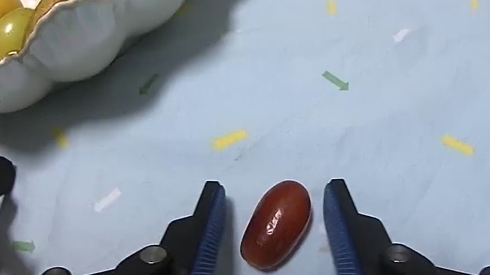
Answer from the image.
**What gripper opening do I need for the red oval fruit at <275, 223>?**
1.9 centimeters

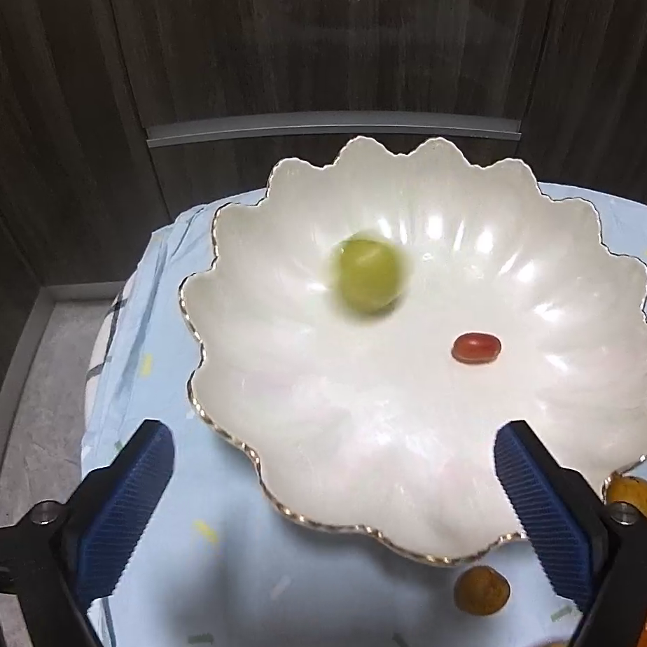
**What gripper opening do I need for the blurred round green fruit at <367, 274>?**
4.3 centimeters

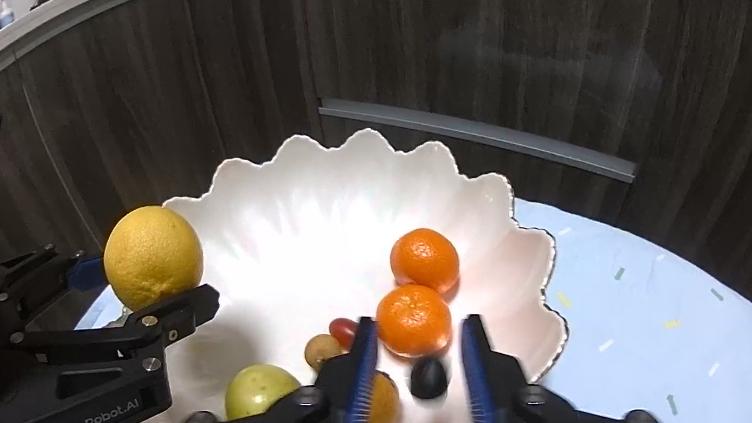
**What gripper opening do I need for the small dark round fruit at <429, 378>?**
2.1 centimeters

